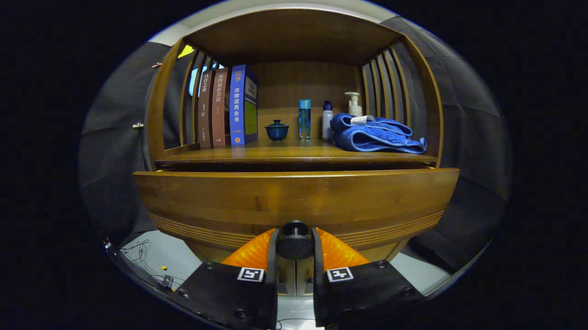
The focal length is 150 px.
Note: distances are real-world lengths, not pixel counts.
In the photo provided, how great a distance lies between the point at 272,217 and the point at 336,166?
0.111 metres

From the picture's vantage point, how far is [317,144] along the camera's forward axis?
336 mm

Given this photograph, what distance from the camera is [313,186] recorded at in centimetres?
13.9

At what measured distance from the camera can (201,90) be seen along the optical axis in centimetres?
28.4

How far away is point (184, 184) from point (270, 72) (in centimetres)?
52.2

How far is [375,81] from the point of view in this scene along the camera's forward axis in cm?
35.5

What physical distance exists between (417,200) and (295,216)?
0.163 m

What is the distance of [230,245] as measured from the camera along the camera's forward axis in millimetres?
153

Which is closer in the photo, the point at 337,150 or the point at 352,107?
the point at 337,150

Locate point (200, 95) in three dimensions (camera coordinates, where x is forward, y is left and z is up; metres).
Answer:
(0.288, 0.259, 0.233)

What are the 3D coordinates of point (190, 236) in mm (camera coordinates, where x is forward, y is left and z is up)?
(152, 150, -105)

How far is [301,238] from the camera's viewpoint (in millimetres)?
116

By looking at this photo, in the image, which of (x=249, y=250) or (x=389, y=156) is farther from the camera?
(x=389, y=156)

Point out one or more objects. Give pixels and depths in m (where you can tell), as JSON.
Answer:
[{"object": "round dark knob", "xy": [295, 240], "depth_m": 0.115}, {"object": "small lidded cup", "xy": [277, 129], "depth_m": 0.398}, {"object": "pale floor", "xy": [152, 256]}, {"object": "folded blue towel", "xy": [374, 135], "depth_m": 0.224}]

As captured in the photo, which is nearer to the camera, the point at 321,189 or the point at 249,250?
the point at 249,250

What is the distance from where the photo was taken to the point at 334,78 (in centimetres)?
44.0

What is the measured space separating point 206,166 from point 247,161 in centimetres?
7.0

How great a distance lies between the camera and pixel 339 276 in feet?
0.196
